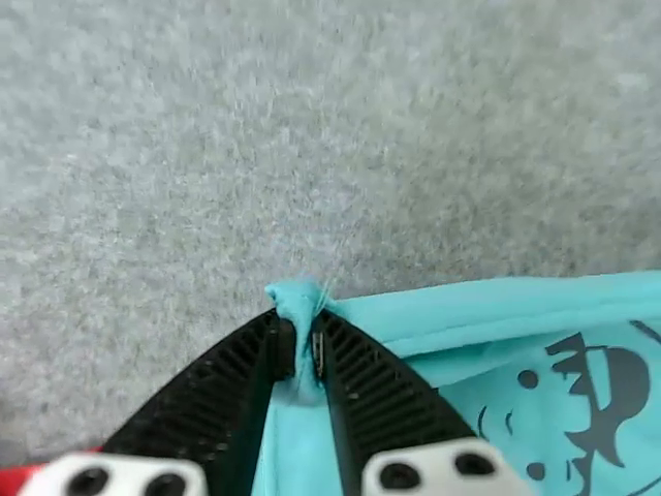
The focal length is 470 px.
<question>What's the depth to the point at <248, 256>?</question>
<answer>22.0 cm</answer>
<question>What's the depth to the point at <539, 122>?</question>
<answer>23.7 cm</answer>
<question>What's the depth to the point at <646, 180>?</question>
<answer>23.8 cm</answer>
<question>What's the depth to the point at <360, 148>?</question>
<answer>22.7 cm</answer>
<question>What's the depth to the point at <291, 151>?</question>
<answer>22.5 cm</answer>
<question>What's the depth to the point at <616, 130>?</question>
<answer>23.9 cm</answer>
